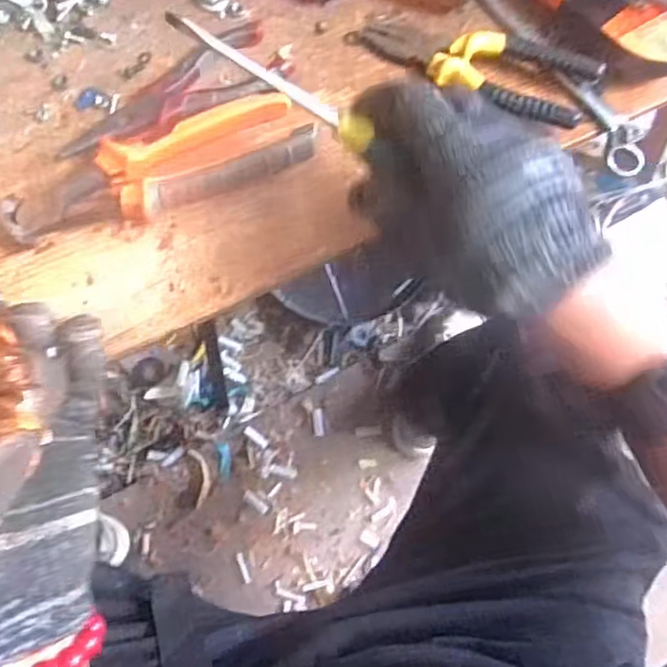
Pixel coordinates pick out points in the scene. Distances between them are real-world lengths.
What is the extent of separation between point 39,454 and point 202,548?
76.7 cm

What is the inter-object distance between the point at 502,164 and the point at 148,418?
898 mm

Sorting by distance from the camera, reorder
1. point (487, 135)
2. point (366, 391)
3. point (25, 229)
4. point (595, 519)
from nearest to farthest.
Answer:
point (487, 135)
point (25, 229)
point (595, 519)
point (366, 391)

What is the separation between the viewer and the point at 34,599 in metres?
0.27

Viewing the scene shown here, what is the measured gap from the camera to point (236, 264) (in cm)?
40.2

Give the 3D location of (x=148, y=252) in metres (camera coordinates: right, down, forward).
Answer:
(-0.116, -0.051, 0.402)

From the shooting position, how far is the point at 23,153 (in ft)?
1.33

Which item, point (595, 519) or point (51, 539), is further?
point (595, 519)

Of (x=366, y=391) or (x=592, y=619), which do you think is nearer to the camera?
(x=592, y=619)

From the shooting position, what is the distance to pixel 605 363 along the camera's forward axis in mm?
309

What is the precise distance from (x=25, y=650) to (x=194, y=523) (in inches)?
29.91

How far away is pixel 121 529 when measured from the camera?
95.1 centimetres

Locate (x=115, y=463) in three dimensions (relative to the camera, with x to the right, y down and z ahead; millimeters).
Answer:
(-355, 211, 1052)

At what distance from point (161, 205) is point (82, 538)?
0.20 m

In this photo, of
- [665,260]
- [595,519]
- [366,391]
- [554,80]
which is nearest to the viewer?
[554,80]

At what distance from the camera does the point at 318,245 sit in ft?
1.34

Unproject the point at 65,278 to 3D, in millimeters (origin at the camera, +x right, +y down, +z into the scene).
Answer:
(-165, -34, 390)

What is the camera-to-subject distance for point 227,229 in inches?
15.97

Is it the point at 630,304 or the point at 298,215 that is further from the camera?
the point at 630,304

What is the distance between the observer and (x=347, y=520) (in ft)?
3.40

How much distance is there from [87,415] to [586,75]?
0.38m

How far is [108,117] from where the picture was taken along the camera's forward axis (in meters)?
0.41

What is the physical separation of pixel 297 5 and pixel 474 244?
26.6 cm
